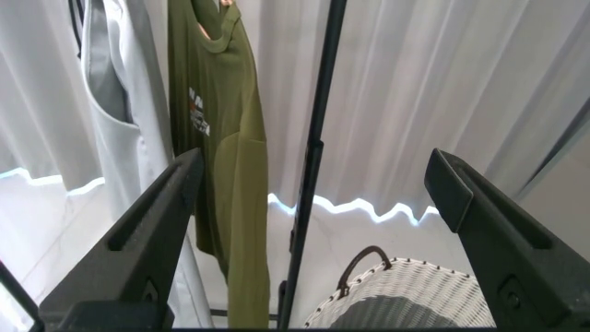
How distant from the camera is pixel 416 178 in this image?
1.406 metres

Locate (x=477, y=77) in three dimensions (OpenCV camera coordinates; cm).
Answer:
(69.7, -33.4, 111.6)

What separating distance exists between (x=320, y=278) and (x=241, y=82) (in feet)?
3.450

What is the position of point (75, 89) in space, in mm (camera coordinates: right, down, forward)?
(-865, -299, 1167)

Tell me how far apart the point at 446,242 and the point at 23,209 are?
187.5 centimetres

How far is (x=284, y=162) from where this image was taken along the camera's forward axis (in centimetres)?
127.3

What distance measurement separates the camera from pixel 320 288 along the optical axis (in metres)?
1.150

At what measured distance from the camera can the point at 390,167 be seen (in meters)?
1.361

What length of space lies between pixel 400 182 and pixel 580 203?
0.628 m

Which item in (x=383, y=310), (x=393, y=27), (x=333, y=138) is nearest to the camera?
(x=383, y=310)

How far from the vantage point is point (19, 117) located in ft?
3.963

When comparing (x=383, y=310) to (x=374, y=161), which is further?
(x=374, y=161)

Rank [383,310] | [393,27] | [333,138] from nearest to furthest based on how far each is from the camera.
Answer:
1. [383,310]
2. [393,27]
3. [333,138]

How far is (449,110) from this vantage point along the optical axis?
1.198 metres

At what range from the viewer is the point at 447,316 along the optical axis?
0.748 metres

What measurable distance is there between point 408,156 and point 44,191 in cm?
162.6

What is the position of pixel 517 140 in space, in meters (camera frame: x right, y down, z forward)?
(0.975, -0.106, 1.276)

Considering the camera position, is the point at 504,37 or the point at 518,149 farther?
the point at 518,149

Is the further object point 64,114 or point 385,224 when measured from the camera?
point 385,224

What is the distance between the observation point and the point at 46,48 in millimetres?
1053

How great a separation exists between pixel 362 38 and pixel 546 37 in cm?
63.9

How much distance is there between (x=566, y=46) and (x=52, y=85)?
1.895 meters

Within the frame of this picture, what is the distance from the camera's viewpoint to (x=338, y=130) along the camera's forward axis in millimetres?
1236
